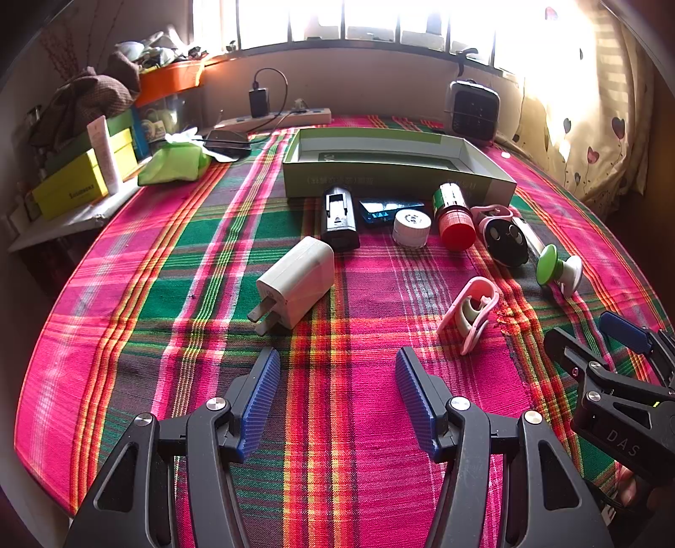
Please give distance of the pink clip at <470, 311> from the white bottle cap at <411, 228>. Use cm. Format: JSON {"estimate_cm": 7.3}
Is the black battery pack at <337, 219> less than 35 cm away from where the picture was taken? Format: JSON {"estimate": true}
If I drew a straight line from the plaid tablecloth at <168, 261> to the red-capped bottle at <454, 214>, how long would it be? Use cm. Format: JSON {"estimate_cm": 22.5}
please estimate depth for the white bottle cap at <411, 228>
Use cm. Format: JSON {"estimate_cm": 17.3}
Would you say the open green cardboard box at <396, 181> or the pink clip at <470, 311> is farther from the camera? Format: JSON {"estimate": "open green cardboard box"}
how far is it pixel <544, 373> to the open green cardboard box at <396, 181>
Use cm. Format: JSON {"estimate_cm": 19.7}
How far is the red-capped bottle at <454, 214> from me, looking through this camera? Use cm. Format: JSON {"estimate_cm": 17.2}
